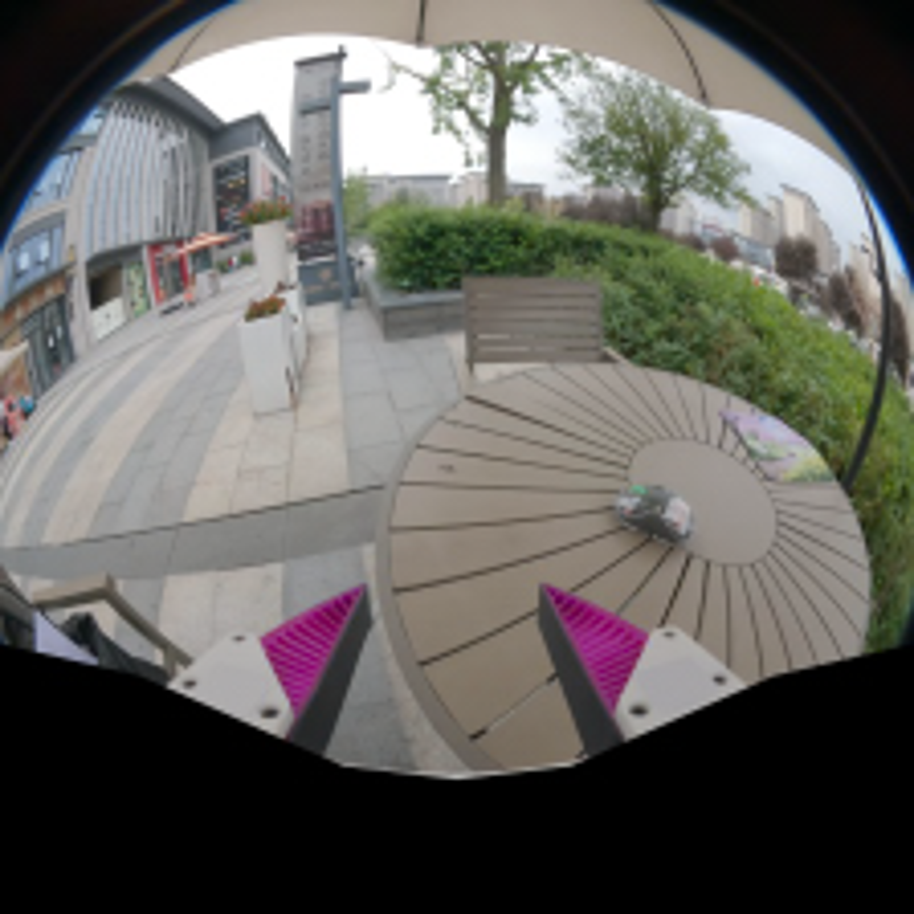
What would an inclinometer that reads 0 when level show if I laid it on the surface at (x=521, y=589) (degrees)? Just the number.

0

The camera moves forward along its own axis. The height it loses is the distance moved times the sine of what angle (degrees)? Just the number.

37

